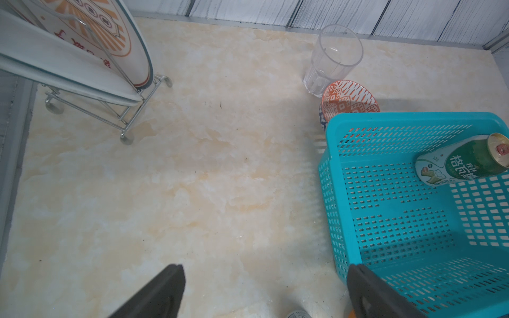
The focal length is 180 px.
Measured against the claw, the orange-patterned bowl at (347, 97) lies right.
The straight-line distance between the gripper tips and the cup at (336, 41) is 37.6 centimetres.
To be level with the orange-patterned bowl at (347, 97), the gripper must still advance 29.3 centimetres.
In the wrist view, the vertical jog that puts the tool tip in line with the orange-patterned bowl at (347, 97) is 4.4 centimetres up.
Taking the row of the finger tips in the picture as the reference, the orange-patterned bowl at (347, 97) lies above it.
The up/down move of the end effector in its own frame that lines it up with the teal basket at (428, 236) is 17.7 centimetres down.
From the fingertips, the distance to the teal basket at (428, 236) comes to 41.1 centimetres.
